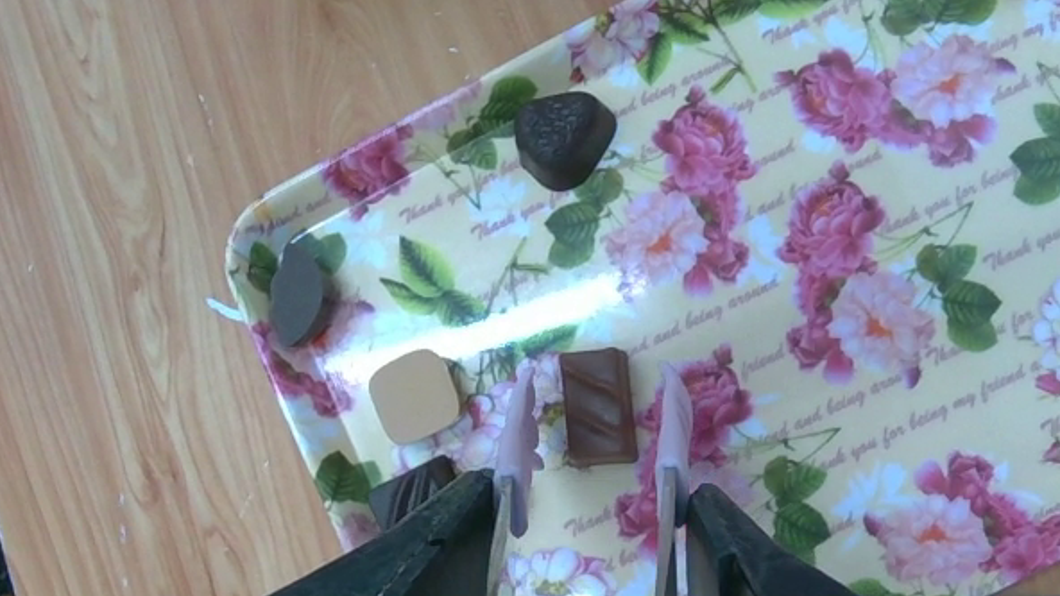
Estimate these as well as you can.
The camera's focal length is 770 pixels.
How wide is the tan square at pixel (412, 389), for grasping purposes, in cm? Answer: 2.7 cm
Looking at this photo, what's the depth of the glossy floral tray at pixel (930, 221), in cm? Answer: 24.3 cm
